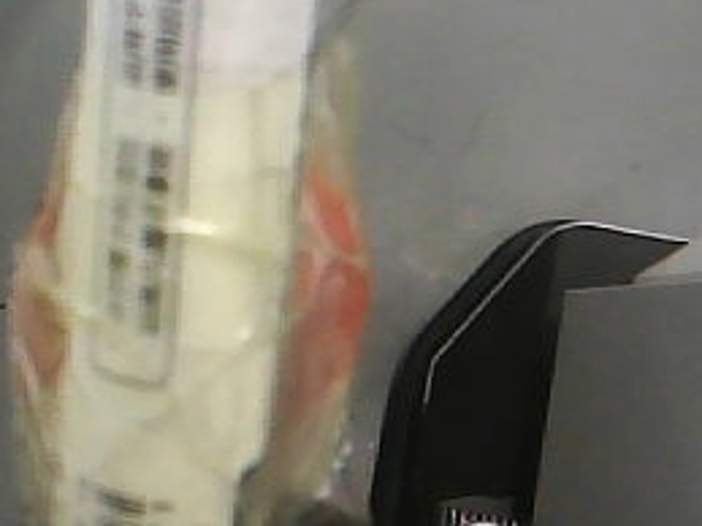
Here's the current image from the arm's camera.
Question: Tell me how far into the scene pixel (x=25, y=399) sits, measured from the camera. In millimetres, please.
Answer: About 96 millimetres.

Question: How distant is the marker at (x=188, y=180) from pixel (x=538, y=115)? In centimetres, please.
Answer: About 107.5 centimetres.

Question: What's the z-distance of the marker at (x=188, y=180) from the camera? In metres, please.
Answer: About 0.085 metres.

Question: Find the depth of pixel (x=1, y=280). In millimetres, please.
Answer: About 1056 millimetres.

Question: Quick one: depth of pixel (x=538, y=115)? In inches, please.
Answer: About 44.9 inches.

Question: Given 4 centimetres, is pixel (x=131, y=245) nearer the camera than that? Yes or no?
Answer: No.

